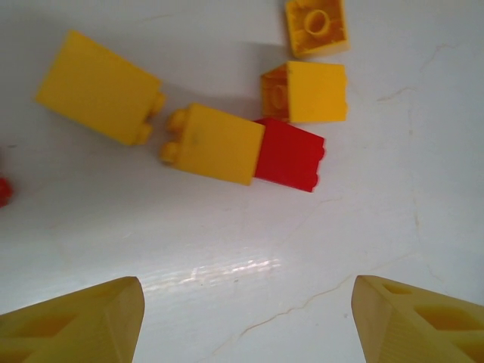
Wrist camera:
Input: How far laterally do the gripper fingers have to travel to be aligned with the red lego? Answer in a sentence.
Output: Taken left-right from the claw, the red lego is located 2.3 cm to the right.
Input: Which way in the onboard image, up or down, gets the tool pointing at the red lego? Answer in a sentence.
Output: To line up on the red lego, the camera view shows the gripper should go up.
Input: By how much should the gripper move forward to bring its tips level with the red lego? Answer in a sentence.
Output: The axial distance from the jaws to the red lego is 7.9 cm.
